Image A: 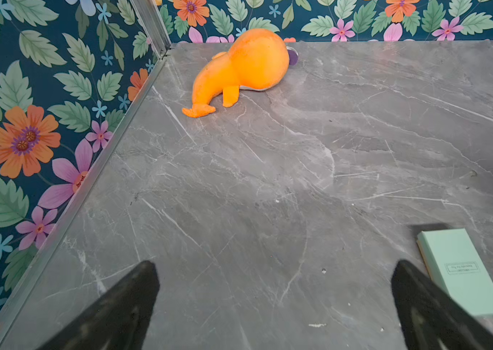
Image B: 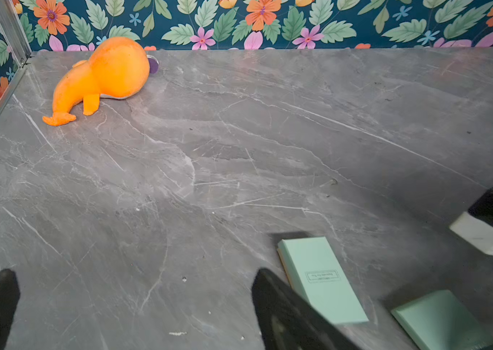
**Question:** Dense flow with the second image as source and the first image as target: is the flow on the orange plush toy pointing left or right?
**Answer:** right

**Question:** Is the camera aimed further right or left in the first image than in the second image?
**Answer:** left

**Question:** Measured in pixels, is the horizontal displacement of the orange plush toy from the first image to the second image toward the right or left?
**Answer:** left

